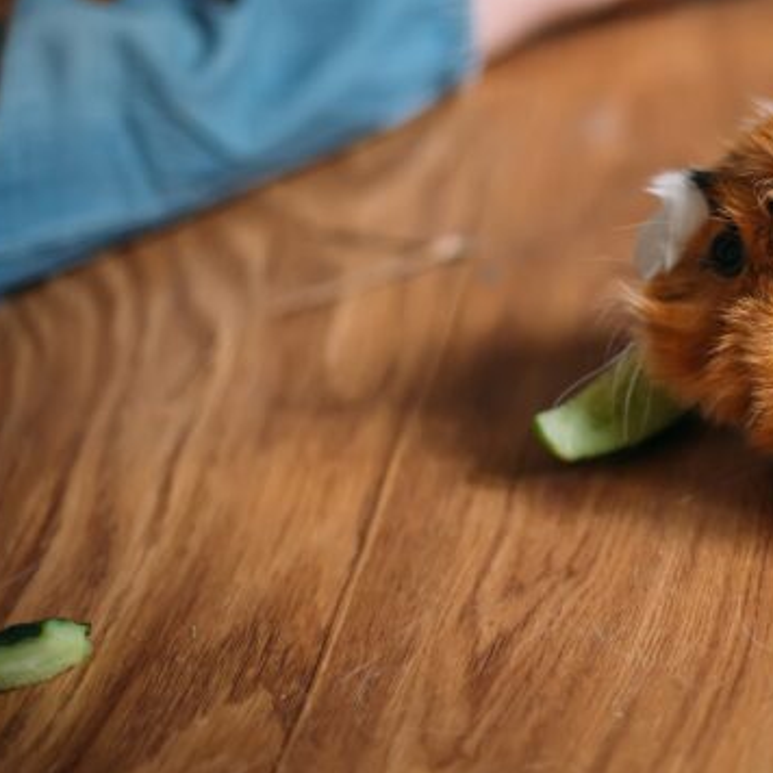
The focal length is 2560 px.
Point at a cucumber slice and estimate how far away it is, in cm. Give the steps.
Position in the image: (609, 413)
Opposite edges: (539, 439), (663, 391)
Apparent span = √((663 - 539)² + (439 - 391)²) = 133 px
True span ≈ 3.7 cm
Depth = focal length × true span / apparent span = 2560 × 3.7 / 133 = 71.2 cm
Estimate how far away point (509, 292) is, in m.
0.799
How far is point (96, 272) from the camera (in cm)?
83.7
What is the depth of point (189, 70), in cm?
84.0
